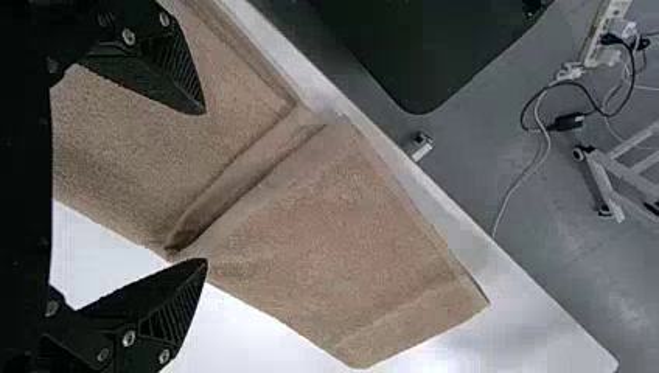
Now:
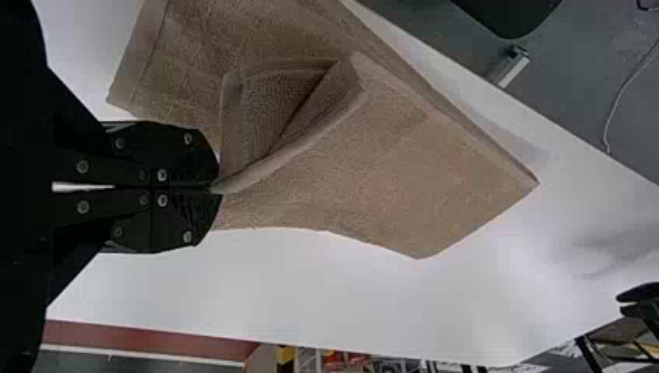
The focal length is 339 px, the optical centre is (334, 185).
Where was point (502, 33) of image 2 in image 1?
[407, 107]
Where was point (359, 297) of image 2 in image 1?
out of view
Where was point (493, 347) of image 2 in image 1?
out of view
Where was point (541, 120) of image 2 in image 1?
[403, 158]
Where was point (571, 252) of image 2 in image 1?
[440, 346]
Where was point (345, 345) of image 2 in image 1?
out of view
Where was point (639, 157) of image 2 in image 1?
[519, 261]
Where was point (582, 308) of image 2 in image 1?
out of view
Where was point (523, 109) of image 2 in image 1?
[379, 136]
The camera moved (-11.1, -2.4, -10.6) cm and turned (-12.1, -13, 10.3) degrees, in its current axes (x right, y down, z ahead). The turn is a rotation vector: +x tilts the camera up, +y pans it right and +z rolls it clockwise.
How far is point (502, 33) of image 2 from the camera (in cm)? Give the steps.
Match in image 1: (407, 107)
Lens distortion: small
Corrected for the turn = (407, 107) rotated by (12.1, 13, -10.3) degrees = (478, -5)
Disparity in y = -5 - 33 = -38 px
Pixels from centre = -5 - 185 = -190 px
Depth = (focal length × move down - pixels from centre × move ahead) / disparity = (339 × (-2.4) - (-190) × (-10.6)) / (-38) = (-813.6 - 2014) / (-38) = -2827.6 / (-38) = 74.4 cm
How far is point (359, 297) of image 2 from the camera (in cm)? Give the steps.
Match in image 1: out of view, so can't triangulate
Depth ≈ 56.3 cm
